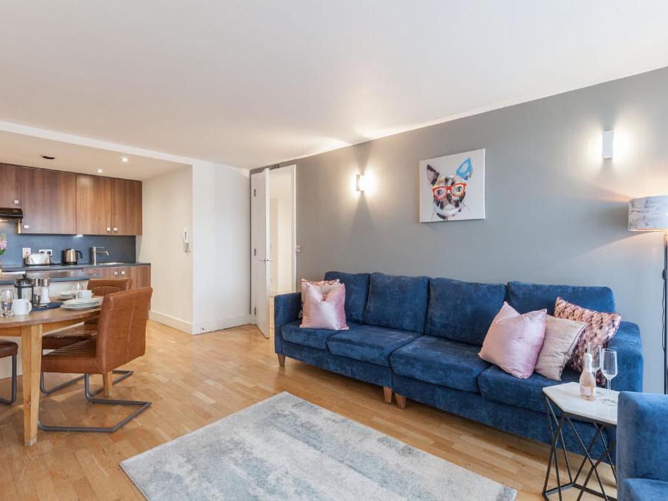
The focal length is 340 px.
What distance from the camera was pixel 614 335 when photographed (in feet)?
6.93

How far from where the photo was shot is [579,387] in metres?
1.73

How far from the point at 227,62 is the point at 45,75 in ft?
4.51

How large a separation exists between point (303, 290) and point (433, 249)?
1.39 m

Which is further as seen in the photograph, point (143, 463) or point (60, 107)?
point (60, 107)

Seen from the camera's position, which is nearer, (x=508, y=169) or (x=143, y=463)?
(x=143, y=463)

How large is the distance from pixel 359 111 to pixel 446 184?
108 centimetres

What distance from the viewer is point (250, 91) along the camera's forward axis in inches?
105

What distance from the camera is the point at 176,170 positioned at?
16.7ft

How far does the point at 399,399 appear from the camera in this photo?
268 centimetres

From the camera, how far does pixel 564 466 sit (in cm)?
202

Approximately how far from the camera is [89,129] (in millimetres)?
3510

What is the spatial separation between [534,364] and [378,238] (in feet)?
6.68

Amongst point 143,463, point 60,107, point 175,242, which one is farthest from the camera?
point 175,242

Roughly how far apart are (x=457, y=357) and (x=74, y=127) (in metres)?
4.24

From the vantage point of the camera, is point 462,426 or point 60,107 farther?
point 60,107

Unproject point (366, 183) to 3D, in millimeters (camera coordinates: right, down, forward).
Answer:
(376, -788, 3938)

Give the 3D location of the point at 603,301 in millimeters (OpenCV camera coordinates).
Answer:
(1871, 353, 2359)

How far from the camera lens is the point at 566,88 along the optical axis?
2.65 m

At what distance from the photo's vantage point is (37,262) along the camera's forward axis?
5.08 meters

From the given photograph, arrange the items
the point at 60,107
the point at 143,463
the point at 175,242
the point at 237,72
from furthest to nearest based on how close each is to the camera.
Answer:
the point at 175,242 → the point at 60,107 → the point at 237,72 → the point at 143,463

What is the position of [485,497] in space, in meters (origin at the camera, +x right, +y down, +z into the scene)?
(0.77, 1.26, 1.72)

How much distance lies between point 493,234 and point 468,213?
0.94 feet
